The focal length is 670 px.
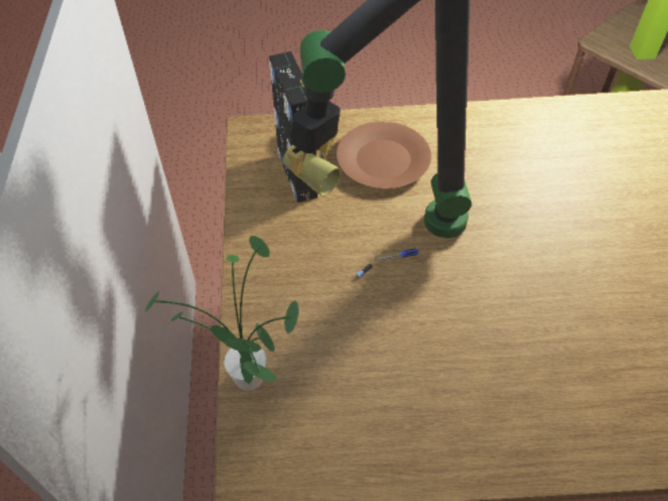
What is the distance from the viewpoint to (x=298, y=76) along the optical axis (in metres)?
1.444

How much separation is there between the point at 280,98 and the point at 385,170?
353 millimetres

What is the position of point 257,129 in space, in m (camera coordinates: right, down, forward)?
(-0.206, -0.326, 1.794)

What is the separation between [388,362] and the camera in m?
1.374

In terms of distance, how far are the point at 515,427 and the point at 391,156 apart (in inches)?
29.30

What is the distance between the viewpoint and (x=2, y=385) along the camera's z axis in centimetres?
86.6

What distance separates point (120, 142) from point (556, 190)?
1.050m

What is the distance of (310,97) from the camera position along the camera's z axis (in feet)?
4.037

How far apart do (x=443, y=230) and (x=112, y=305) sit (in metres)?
0.749

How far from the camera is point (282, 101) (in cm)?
147.8

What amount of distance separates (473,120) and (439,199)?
0.434 m

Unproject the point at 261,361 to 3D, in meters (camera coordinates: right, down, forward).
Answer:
(-0.139, 0.214, 1.293)

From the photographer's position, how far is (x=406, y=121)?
1.810 metres

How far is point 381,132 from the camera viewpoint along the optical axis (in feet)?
5.803

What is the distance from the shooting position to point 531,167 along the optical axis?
1703 mm

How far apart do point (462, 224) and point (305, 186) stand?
0.378 m

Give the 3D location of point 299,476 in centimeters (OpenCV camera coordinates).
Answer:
(-6.3, 41.2, 123.5)

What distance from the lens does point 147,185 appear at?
5.797 ft
